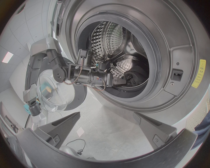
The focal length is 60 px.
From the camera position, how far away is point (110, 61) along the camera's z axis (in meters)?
0.519

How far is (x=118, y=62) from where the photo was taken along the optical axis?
467 mm

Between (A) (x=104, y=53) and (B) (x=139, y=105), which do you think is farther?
(A) (x=104, y=53)

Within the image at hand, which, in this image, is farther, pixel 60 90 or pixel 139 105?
pixel 60 90

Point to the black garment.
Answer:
(135, 76)

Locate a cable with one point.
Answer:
[85, 143]

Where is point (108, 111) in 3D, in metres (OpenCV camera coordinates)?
(0.031, 0.287, 0.565)

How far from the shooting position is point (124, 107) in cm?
27.0

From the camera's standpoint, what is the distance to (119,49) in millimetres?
374

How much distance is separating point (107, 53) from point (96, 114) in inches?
25.16

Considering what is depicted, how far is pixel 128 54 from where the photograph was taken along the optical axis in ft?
1.153

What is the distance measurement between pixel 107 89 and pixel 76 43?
0.864 feet

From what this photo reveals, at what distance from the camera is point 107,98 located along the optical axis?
35.3 cm

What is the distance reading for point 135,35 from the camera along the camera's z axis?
0.067m

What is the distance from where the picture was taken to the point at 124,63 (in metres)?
0.435

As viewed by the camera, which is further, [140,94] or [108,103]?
[108,103]

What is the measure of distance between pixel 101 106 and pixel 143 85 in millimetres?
555

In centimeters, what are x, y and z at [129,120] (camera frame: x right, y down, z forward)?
(19.3, 29.3, 39.1)
